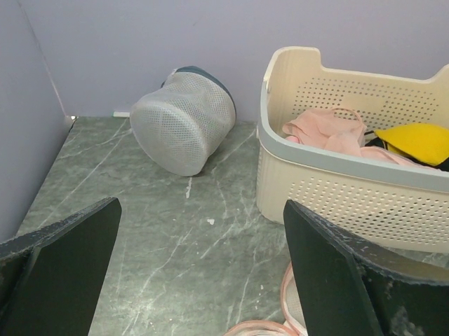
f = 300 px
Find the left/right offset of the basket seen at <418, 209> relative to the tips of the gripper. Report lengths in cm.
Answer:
right 27.3 cm
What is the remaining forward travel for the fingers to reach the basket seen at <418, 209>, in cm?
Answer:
13.0 cm
